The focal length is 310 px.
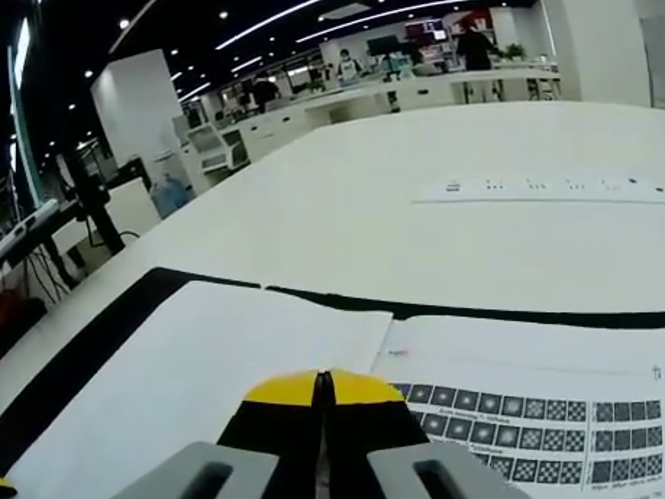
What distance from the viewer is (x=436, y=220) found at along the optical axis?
0.235m

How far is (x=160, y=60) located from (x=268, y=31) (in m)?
2.237

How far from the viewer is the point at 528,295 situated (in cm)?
14.0

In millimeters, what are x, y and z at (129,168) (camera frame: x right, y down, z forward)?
(-2928, -1168, 3619)

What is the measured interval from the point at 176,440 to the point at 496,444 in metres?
0.136

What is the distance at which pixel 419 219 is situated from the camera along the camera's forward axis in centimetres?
24.6

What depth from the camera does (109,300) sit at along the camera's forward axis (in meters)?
0.280

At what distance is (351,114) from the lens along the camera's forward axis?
3.018 meters

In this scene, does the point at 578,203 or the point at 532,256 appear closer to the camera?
the point at 532,256

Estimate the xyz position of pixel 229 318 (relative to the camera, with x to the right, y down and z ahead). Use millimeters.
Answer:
(-68, 46, 191)

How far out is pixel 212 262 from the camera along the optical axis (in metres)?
0.284

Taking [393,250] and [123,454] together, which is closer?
[123,454]

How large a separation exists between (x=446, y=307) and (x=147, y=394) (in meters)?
0.180

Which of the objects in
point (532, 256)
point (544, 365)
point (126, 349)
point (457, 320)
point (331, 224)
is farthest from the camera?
point (331, 224)

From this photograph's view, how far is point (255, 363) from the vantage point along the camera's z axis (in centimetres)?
14.8

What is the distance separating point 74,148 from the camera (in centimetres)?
38.4

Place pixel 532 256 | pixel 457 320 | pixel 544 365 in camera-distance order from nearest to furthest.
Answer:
pixel 544 365 < pixel 457 320 < pixel 532 256

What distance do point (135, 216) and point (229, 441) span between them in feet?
7.033

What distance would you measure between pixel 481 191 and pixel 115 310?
14.96 inches

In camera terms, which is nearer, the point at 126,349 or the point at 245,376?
the point at 245,376

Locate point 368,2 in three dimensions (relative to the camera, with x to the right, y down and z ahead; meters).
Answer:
(0.783, -4.845, 4.533)

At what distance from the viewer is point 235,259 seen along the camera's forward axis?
27.5 cm

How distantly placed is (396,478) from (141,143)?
4.734m
